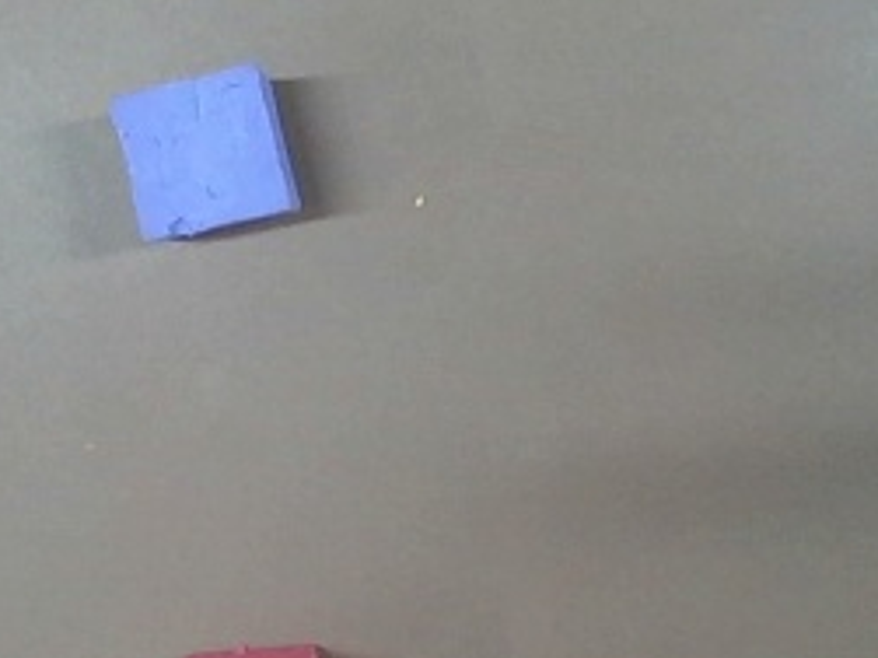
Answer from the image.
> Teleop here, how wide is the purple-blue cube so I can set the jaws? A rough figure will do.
It's about 6 cm across.
